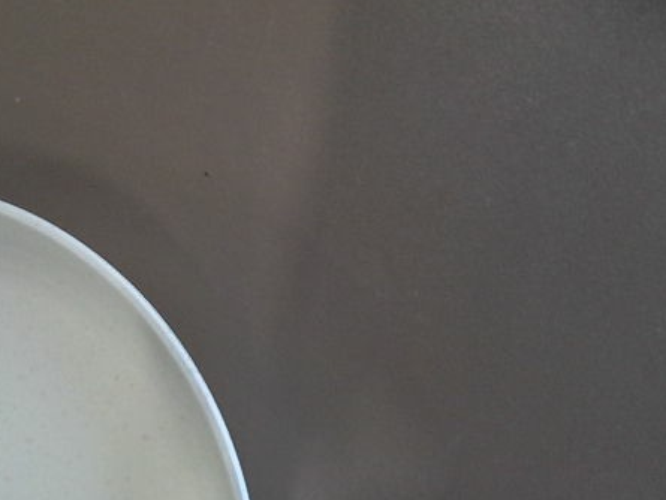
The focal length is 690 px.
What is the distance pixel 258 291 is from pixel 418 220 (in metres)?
0.046

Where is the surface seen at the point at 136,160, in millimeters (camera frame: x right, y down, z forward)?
(-54, -25, 189)

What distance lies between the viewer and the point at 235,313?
0.184 metres

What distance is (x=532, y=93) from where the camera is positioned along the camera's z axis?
0.563 ft

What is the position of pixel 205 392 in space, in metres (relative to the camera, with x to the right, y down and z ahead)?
(-0.034, 0.039, 0.183)

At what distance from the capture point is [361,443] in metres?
0.179

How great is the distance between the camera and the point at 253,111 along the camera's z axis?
0.600 feet

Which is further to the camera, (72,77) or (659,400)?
(72,77)

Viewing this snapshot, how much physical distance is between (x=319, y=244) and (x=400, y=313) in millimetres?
27

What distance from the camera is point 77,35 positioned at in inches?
7.53

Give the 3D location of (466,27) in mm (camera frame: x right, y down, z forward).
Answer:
(32, -54, 174)

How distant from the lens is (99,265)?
7.31 inches

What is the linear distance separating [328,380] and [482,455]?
0.043m

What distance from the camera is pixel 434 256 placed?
0.577 feet

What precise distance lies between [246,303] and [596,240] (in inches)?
3.47

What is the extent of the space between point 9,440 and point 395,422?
110 mm

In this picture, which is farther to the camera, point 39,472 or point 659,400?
point 39,472

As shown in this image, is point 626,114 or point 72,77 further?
point 72,77

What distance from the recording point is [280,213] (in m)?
0.182

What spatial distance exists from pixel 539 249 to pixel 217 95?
0.299ft

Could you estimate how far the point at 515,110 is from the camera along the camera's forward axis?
17.2 cm
